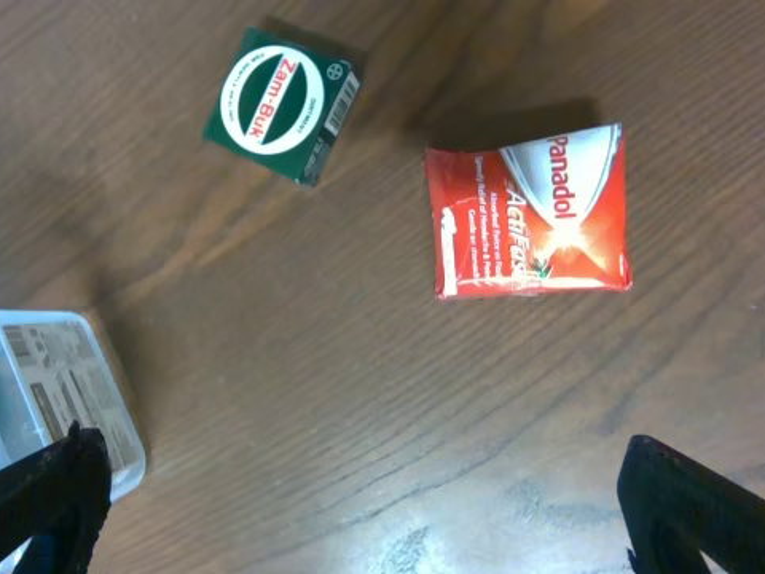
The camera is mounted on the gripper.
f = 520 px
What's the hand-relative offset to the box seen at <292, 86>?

3.7 centimetres to the left, 5.4 centimetres up, 20.3 centimetres forward

